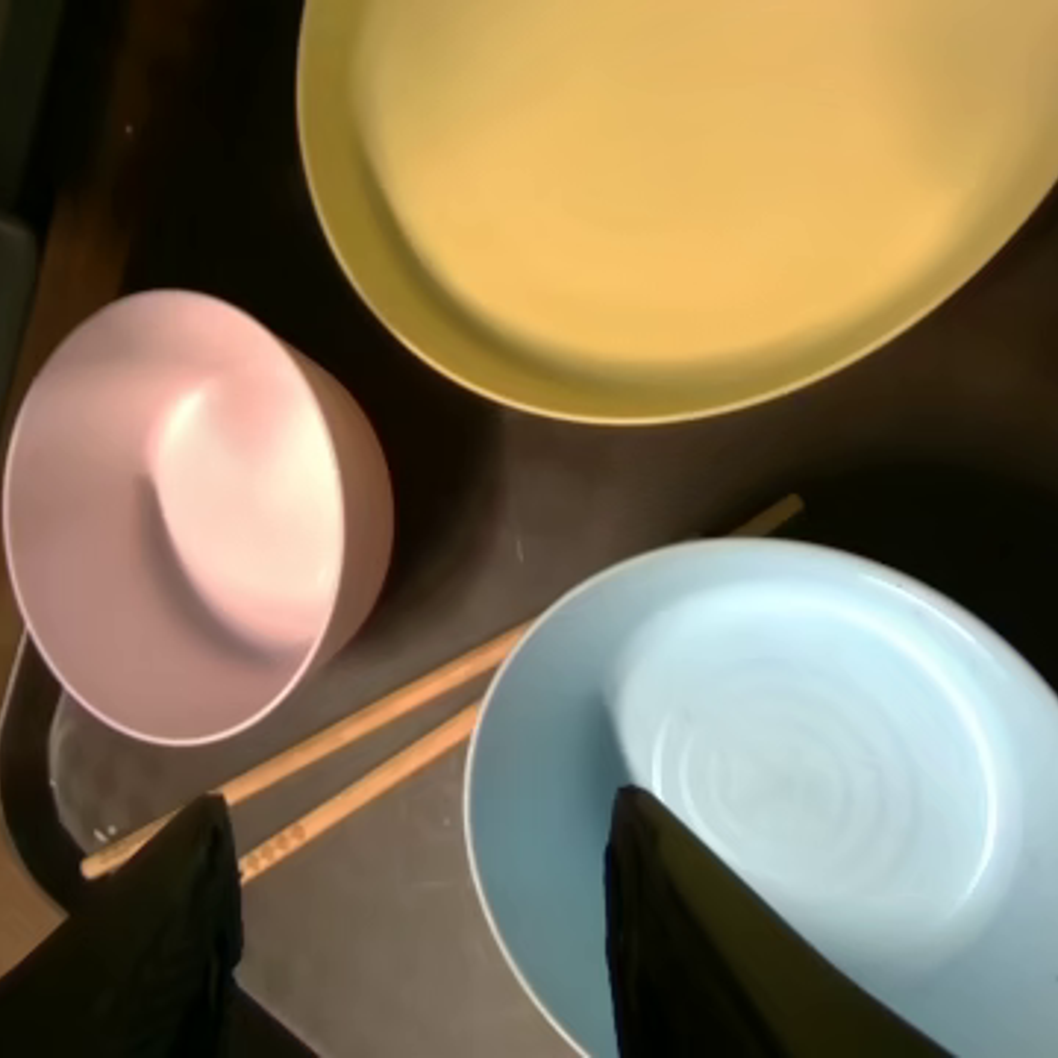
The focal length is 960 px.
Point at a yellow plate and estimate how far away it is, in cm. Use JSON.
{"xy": [662, 195], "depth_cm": 22.9}
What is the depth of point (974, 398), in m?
0.201
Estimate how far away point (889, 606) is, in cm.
18.6
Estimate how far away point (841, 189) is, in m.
0.210
